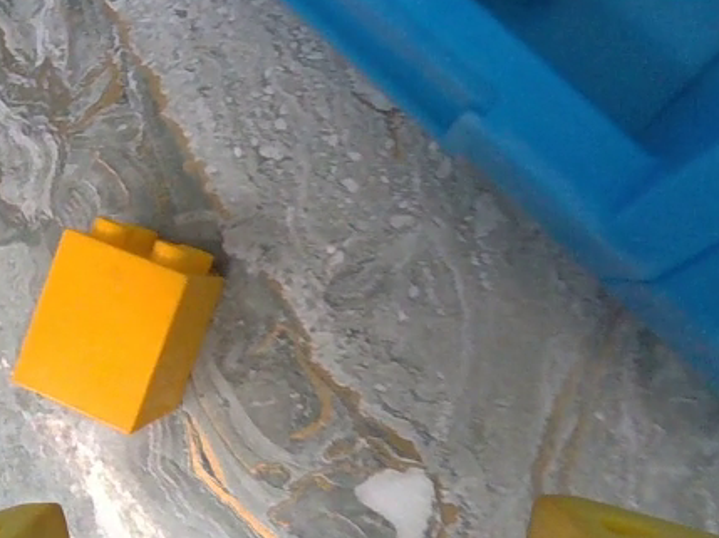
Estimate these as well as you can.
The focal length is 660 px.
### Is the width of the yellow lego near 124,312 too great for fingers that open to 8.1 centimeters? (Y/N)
N

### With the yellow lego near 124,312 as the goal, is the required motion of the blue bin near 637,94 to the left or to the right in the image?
left

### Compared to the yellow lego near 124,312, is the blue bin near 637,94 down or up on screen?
up

